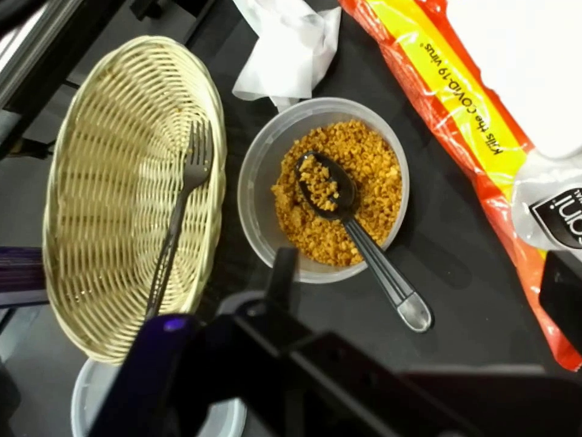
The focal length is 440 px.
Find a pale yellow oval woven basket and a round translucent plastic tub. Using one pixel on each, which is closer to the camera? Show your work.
Pale yellow oval woven basket: at (111, 199), depth ~ 37.4 cm
Round translucent plastic tub: at (259, 188), depth ~ 31.7 cm
Comparison: 31.7 < 37.4
Answer: round translucent plastic tub
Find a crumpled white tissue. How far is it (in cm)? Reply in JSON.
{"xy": [293, 51], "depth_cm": 31.8}
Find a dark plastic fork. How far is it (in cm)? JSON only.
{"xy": [176, 213], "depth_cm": 33.9}
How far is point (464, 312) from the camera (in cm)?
28.3
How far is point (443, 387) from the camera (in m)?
0.088
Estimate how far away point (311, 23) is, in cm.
32.5
